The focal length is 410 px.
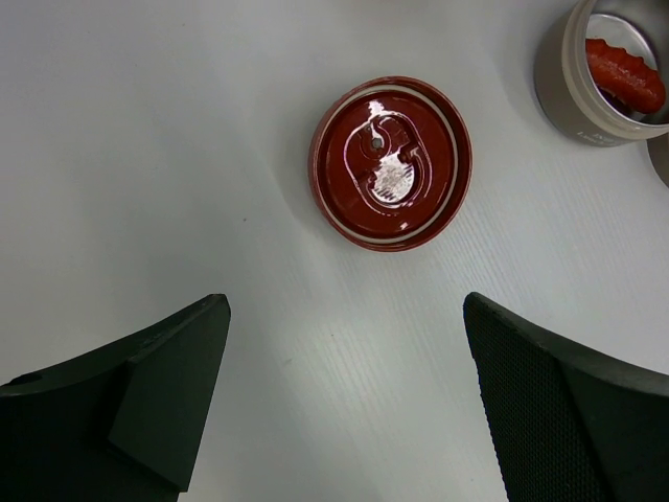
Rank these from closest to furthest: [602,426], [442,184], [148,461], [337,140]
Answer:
1. [602,426]
2. [148,461]
3. [337,140]
4. [442,184]

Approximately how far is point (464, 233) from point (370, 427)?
0.16 m

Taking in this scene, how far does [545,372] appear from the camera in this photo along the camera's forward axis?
0.09 meters

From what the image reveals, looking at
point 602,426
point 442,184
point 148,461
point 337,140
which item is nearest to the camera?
point 602,426

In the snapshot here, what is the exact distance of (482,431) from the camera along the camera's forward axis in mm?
318

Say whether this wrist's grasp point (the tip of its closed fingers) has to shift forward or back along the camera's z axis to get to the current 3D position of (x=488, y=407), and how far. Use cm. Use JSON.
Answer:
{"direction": "back", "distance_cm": 2.5}

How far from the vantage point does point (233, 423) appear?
0.29 m

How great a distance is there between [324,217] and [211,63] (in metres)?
0.14

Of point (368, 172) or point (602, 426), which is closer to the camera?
point (602, 426)

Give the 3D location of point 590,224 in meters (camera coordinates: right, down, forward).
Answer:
(0.205, -0.022, 0.331)

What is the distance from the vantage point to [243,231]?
0.29 metres

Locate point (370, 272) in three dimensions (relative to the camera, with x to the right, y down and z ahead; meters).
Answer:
(0.023, 0.015, 0.305)

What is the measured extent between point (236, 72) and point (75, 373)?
10.32 inches

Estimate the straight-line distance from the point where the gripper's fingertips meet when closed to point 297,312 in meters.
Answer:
0.15

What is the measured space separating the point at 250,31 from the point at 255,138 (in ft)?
0.25

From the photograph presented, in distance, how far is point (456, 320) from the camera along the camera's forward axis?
315 millimetres

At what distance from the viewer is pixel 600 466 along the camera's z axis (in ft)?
0.23

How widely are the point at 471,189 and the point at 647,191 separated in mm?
157

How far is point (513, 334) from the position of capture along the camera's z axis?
0.344 ft

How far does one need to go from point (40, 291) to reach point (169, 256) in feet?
0.29

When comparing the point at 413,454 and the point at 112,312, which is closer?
the point at 112,312

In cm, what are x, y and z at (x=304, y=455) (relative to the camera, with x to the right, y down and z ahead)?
(-2.6, 14.9, 29.8)

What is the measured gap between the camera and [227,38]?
0.29m

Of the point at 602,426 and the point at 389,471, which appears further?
the point at 389,471

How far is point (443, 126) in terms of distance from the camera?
288 mm

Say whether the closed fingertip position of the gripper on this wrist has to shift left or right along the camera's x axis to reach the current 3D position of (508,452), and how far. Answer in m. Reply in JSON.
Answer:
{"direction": "right", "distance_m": 0.045}

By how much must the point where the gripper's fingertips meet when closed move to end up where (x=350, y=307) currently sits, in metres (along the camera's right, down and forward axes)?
(0.007, 0.022, 0.154)
